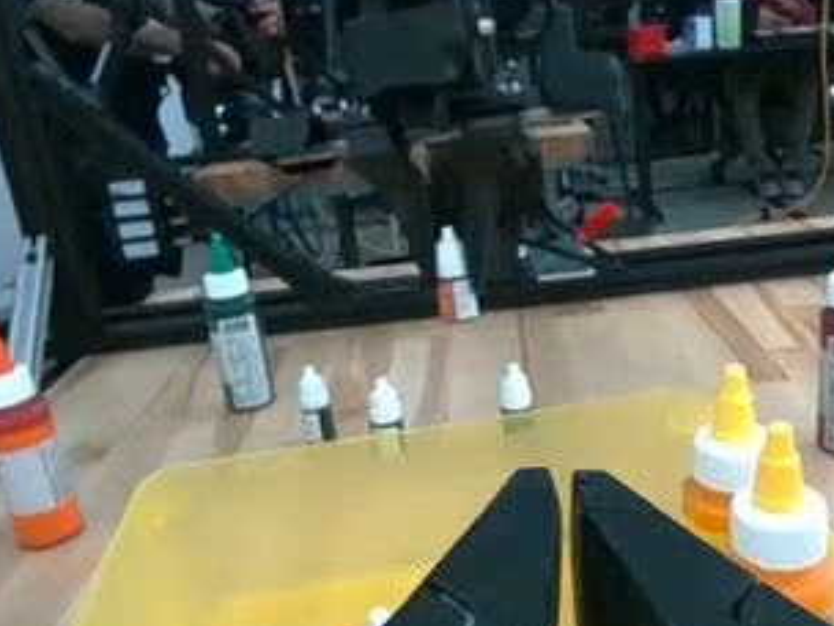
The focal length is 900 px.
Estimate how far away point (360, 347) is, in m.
0.714
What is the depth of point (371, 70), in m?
0.396
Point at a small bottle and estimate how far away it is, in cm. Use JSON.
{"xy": [17, 429], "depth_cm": 44.4}
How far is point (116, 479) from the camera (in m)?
0.537
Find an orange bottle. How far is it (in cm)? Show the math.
Location: (780, 506)
Opposite edges: (734, 531), (826, 517)
Size in pixels = sqrt((826 - 734)^2 + (531 - 517)^2) = 93 px
Real size: about 2.6 cm
Distance = focal length * real size / size in pixels = 900 * 2.6 / 93 = 25.2 cm
